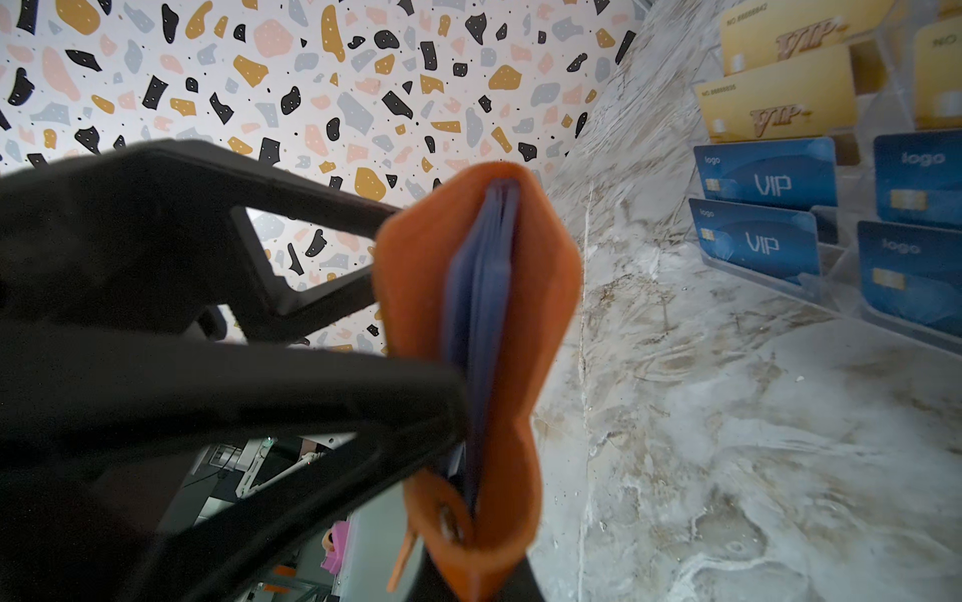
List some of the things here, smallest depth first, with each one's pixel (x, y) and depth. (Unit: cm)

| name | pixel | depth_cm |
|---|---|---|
| gold VIP card | [811, 94] | 16.3 |
| blue VIP card | [799, 174] | 17.5 |
| gold VIP card | [754, 33] | 18.7 |
| blue VIP card | [781, 244] | 19.3 |

